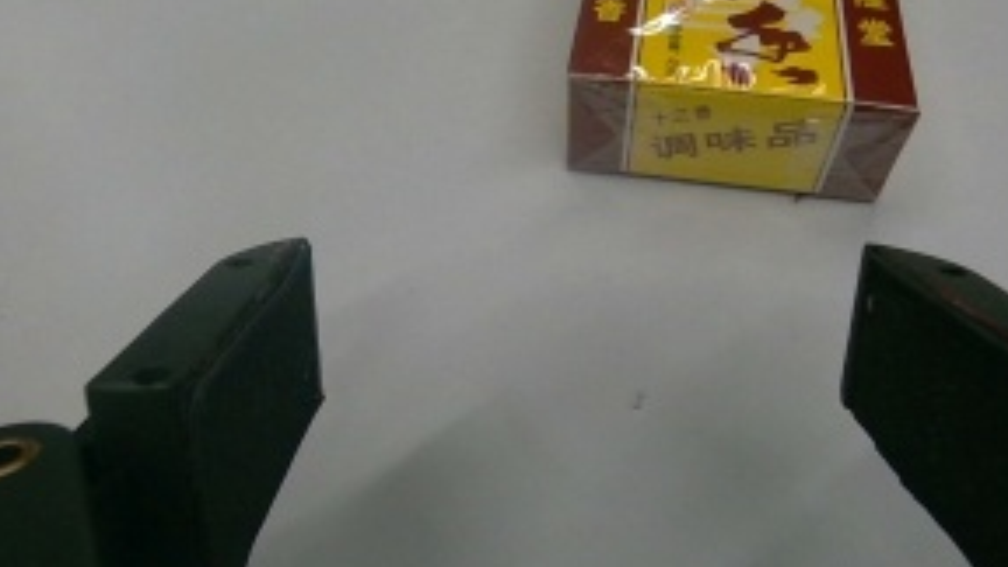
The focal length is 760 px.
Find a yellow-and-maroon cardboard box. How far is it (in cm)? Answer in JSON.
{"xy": [740, 82], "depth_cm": 12.8}
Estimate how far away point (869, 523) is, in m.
0.11
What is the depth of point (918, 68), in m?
0.16
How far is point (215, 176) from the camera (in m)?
0.15
